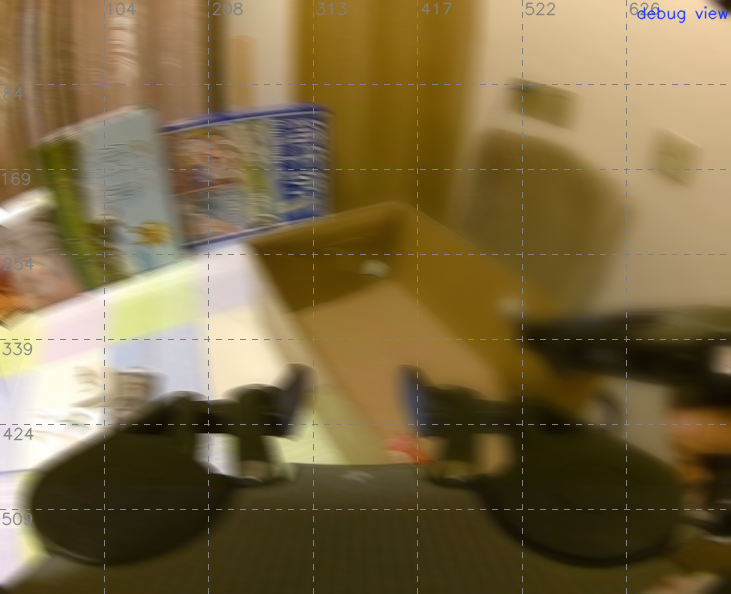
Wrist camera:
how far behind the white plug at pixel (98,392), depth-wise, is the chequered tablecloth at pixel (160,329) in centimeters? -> 12.4 cm
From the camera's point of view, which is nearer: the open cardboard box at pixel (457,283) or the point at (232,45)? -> The open cardboard box at pixel (457,283)
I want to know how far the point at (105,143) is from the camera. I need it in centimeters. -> 35.2 cm
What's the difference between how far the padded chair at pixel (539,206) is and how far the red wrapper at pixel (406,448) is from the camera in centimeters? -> 36.7 cm
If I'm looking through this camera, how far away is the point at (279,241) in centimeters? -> 37.2 cm
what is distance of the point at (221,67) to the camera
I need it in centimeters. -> 105.4 cm
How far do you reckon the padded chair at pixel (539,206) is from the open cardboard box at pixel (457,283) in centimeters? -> 43.2 cm
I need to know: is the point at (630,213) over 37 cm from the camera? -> Yes
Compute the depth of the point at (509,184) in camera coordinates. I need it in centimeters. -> 72.4 cm
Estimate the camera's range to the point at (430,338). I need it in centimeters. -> 42.9 cm
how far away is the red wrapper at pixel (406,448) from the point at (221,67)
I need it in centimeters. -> 139.6 cm
